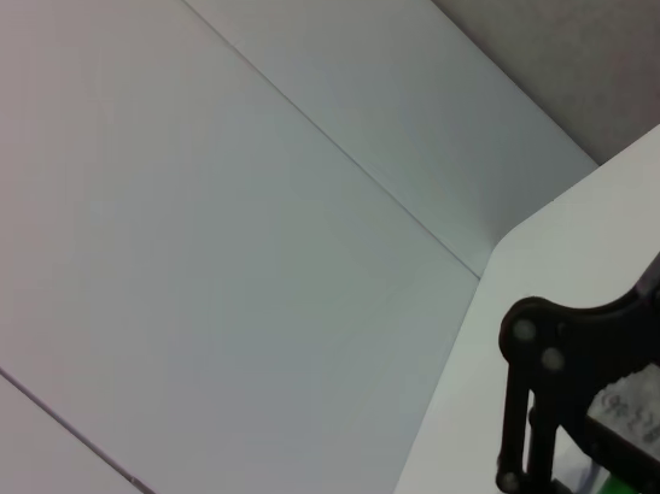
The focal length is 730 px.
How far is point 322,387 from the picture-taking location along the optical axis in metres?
0.535

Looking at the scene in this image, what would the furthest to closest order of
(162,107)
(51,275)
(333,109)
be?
1. (333,109)
2. (162,107)
3. (51,275)

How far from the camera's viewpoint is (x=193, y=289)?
502mm

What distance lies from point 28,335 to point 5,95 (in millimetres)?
167

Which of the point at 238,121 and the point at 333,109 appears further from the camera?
the point at 333,109

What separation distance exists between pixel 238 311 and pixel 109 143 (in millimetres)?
148

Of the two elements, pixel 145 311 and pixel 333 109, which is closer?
pixel 145 311

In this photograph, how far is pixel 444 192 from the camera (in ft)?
2.580

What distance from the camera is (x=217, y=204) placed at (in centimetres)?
55.3

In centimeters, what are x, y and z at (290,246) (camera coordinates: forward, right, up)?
(58.4, -3.2, 0.0)

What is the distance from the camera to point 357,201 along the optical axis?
674mm

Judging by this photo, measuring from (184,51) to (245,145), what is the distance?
93 mm

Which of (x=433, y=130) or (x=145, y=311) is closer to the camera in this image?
(x=145, y=311)

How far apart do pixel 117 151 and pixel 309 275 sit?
17.3 centimetres

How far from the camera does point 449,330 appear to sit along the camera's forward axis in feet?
2.193

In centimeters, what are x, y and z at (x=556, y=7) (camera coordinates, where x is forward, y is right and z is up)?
(95.6, 28.8, 30.5)

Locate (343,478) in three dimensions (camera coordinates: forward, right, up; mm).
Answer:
(506, 9, -161)

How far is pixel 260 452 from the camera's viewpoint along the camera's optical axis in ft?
1.556

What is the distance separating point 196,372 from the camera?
1.549ft

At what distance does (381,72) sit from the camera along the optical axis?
823mm

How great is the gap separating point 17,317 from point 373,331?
0.282 metres

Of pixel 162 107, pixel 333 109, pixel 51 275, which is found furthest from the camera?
pixel 333 109

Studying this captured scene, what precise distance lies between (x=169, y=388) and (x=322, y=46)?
446 millimetres
